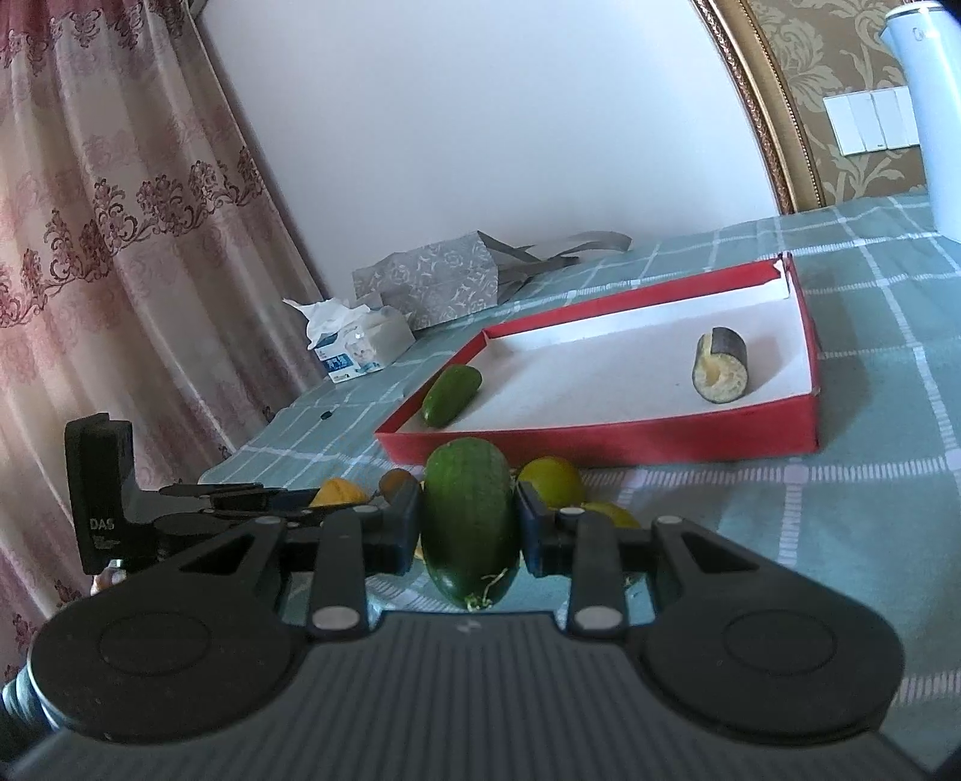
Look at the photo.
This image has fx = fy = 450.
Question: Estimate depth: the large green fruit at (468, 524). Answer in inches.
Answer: Around 4.4 inches.

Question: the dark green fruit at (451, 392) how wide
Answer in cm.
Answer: Just about 3.5 centimetres.

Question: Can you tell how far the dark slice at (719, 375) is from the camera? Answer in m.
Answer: 0.230 metres.

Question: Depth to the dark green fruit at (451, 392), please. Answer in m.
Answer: Around 0.395 metres.

